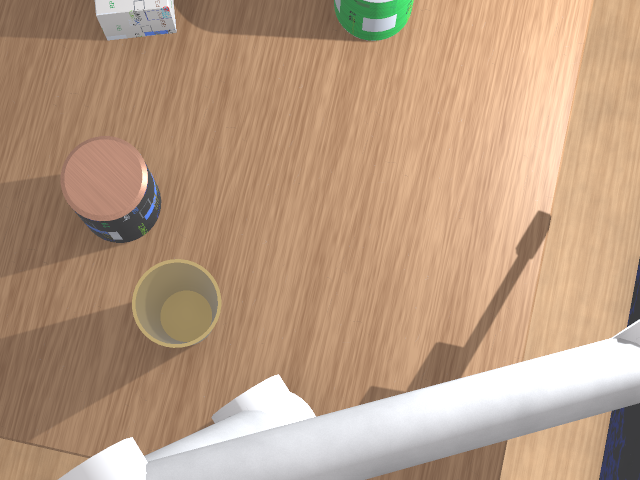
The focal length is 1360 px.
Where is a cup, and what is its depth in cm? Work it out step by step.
Pixel: (176, 303)
Edges: (132, 303), (220, 303)
Size in pixels = 220 - 132 = 88 px
Actual size ≈ 7.5 cm
Distance from the camera = focal length · actual size / size in pixels = 1360 · 7.5 / 88 = 115.9 cm
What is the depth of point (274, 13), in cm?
129.3
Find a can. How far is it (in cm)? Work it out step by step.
Pixel: (111, 189)
Edges: (78, 214), (145, 164)
Size in pixels = √((145 - 78)² + (214 - 164)²) = 84 px
Actual size ≈ 7.0 cm
Distance from the camera = focal length · actual size / size in pixels = 1360 · 7.0 / 84 = 113.3 cm
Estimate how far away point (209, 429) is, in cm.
101.3
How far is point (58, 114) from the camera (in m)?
1.27
